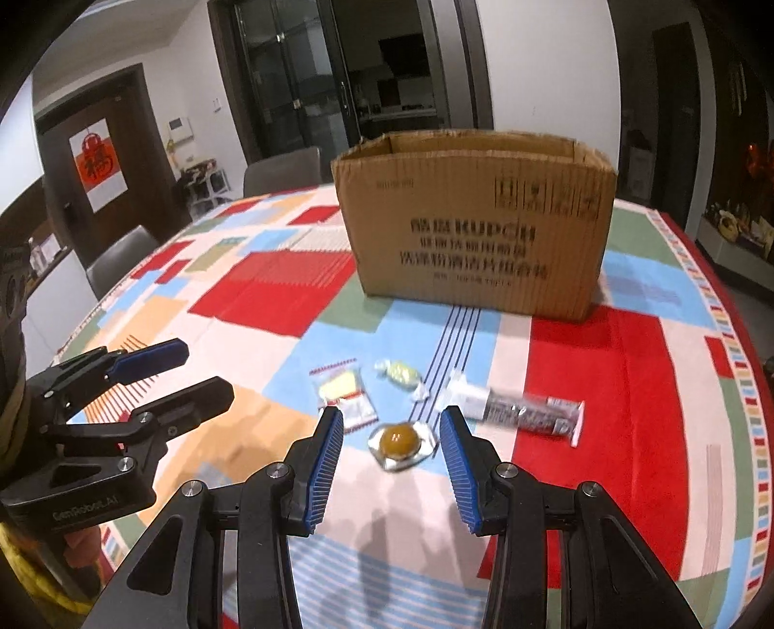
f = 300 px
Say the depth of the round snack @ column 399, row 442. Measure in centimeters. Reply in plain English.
The camera is separated from the round snack @ column 399, row 442 by 18.8 cm.
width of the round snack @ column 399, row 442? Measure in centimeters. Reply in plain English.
The round snack @ column 399, row 442 has a width of 2.8 cm.
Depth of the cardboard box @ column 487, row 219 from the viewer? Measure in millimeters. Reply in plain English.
Looking through the camera, the cardboard box @ column 487, row 219 is about 211 mm away.
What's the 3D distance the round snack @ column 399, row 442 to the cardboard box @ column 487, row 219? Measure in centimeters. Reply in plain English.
Going straight from the round snack @ column 399, row 442 to the cardboard box @ column 487, row 219 covers 17.6 cm.
